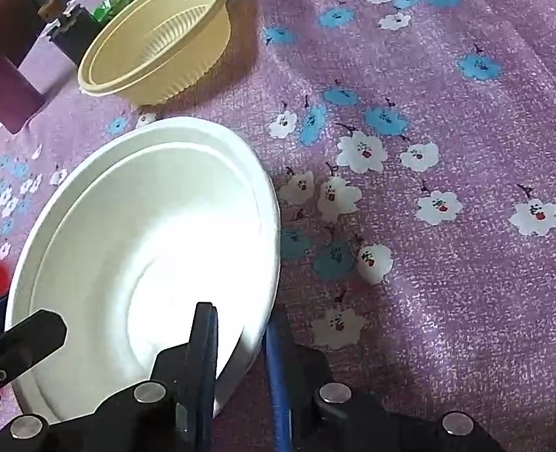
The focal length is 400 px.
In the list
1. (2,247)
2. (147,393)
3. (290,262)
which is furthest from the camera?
(2,247)

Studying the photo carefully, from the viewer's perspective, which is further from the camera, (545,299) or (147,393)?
(545,299)

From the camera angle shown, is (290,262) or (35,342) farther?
(290,262)

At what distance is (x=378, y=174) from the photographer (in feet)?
0.599

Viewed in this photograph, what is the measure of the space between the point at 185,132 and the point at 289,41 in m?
0.118

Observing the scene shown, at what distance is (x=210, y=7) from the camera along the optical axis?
0.238m

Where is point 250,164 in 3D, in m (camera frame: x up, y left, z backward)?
(0.022, 0.010, -0.144)

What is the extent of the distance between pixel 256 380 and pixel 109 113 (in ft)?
0.900

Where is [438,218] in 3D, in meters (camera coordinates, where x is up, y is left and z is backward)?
(0.003, -0.068, -0.162)

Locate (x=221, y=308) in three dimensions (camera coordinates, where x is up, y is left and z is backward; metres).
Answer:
(-0.036, 0.025, -0.173)

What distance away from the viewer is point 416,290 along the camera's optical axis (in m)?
0.151

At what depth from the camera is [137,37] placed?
1.078 ft

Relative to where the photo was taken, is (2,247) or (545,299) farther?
(2,247)

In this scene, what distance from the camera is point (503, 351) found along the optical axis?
12.5 cm

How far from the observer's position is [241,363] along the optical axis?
0.371 feet

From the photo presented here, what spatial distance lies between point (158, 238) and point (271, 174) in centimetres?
6.9

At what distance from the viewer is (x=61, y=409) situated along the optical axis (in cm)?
15.0

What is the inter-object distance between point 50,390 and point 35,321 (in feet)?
0.126

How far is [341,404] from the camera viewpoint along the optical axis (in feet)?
0.257

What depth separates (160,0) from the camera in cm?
31.9

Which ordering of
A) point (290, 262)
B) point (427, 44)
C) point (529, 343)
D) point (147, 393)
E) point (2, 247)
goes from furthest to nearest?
point (2, 247) → point (427, 44) → point (290, 262) → point (529, 343) → point (147, 393)

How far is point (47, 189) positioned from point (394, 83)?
294 millimetres

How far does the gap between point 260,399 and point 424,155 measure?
0.132 m
